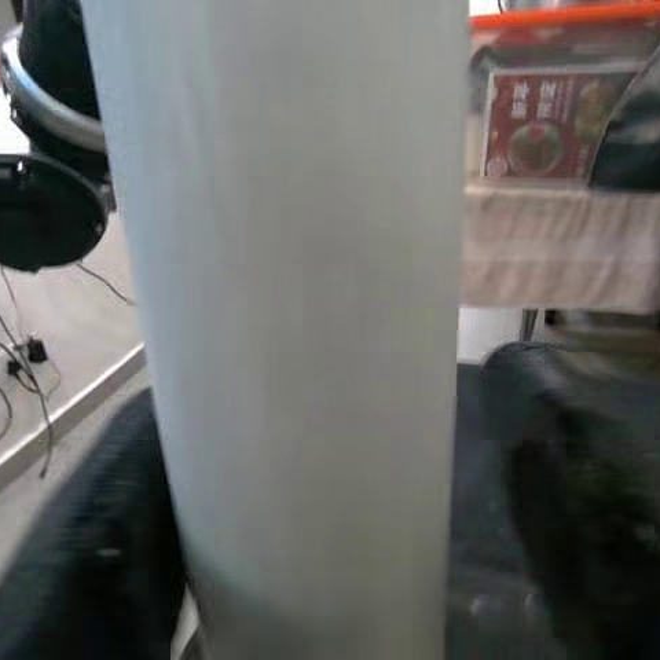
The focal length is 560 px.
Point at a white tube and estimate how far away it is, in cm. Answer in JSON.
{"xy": [285, 143], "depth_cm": 5.1}
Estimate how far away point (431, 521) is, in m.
0.066
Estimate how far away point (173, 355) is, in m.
0.058
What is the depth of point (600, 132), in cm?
80.8
